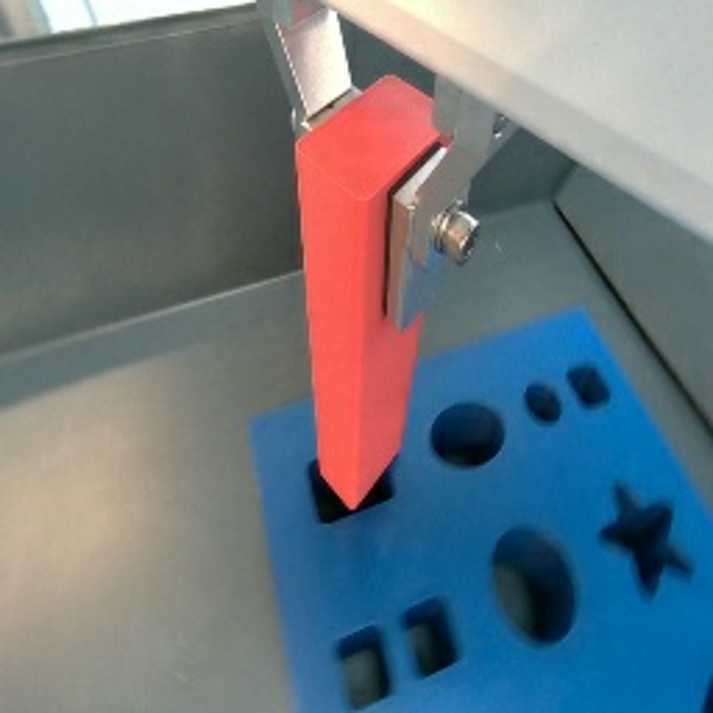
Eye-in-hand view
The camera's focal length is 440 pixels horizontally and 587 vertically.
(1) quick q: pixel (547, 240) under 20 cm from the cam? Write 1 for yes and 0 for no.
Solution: 0
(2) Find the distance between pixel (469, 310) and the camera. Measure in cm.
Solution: 36.2 cm
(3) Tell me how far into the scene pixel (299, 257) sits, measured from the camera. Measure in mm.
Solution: 371 mm
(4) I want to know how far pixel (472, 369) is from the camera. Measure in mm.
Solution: 273 mm
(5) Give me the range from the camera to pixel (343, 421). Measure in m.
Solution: 0.172 m
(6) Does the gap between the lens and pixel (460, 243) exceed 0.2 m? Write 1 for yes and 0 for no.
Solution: 0
